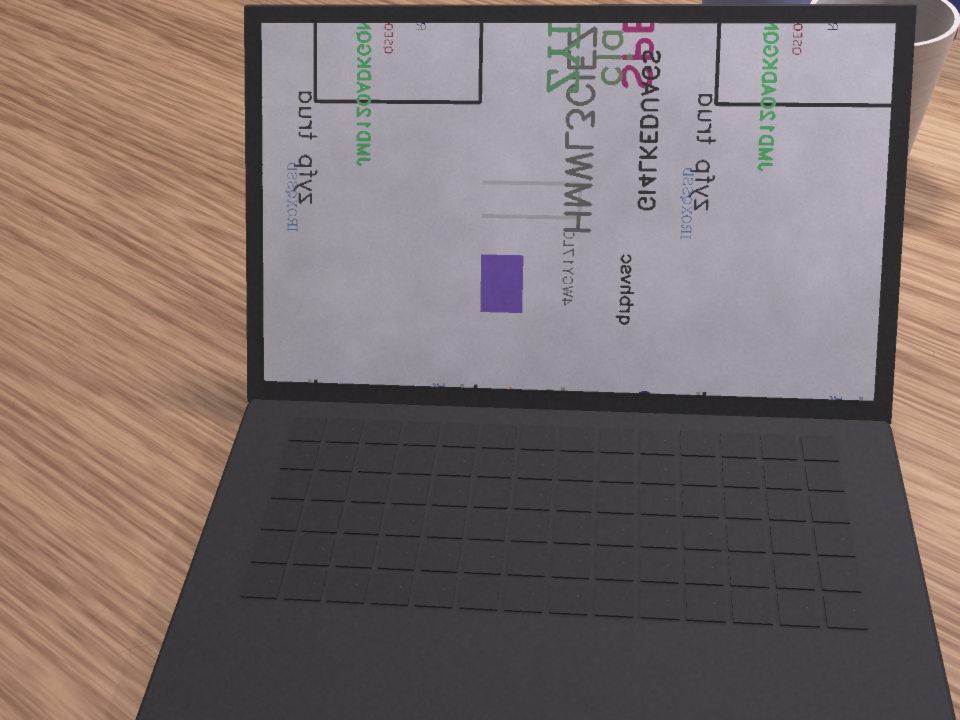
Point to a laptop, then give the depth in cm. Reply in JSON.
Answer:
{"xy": [566, 373], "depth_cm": 59.4}

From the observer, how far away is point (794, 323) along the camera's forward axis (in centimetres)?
57.9

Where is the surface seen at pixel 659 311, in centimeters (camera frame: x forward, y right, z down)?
(58.6, 8.7, -2.4)

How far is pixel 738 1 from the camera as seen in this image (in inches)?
32.03

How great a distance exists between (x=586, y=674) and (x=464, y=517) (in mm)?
98

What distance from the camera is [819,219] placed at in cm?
57.2

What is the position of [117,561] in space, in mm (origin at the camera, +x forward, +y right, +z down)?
(553, -167, 93)

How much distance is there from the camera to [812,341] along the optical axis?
0.58 m

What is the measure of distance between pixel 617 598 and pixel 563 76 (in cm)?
24.7

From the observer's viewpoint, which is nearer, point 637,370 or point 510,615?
point 510,615

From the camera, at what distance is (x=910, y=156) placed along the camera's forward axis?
777 mm

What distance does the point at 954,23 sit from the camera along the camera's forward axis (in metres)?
0.70

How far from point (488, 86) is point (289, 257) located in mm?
130

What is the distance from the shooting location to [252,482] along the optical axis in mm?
570

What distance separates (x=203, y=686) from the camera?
19.15 inches

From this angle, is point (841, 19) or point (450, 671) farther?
point (841, 19)

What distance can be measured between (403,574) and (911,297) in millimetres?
335
